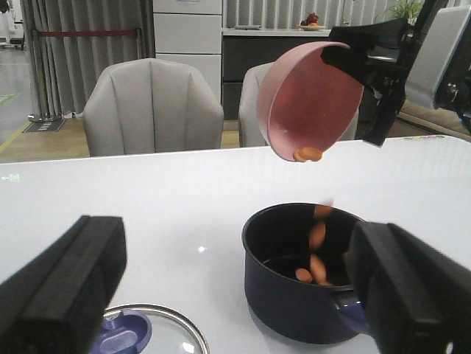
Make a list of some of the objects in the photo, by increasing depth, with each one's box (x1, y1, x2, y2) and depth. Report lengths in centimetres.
- glass lid: [90, 304, 209, 354], 34.6 cm
- orange food piece: [293, 150, 308, 162], 39.6 cm
- orange food piece: [297, 147, 323, 162], 40.4 cm
- orange food piece: [295, 268, 313, 283], 48.3 cm
- orange food piece: [314, 204, 333, 219], 48.3 cm
- orange food piece: [310, 254, 327, 285], 48.9 cm
- orange food piece: [309, 221, 326, 251], 49.8 cm
- black pot: [242, 203, 360, 344], 51.1 cm
- beige chair: [238, 63, 358, 147], 133.3 cm
- beige chair: [83, 58, 224, 156], 135.0 cm

